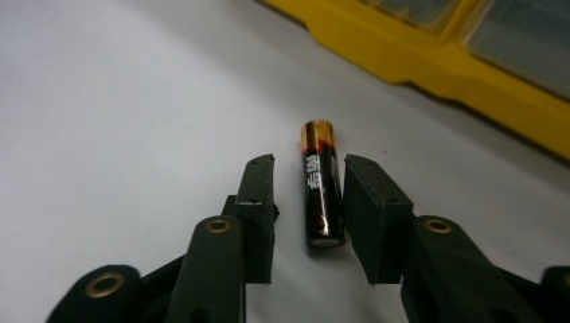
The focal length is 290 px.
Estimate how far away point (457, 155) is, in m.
0.130
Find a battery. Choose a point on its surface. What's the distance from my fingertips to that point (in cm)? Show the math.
Where the fingertips would meet: pixel (307, 178), depth ~ 11.2 cm
Battery: pixel (320, 193), depth ~ 8.9 cm
Ahead = object depth - fingertip depth = 8.9 - 11.2 = -2.3 cm
Right of the fingertips ~ 0.2 cm
Down from the fingertips ~ 0.3 cm
Straight-line distance = sqrt(ahead**2 + right**2 + down**2) = sqrt((-2.3)**2 + 0.2**2 + 0.3**2) = 2.3 cm
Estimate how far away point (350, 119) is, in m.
0.137
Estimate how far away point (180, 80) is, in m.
0.145
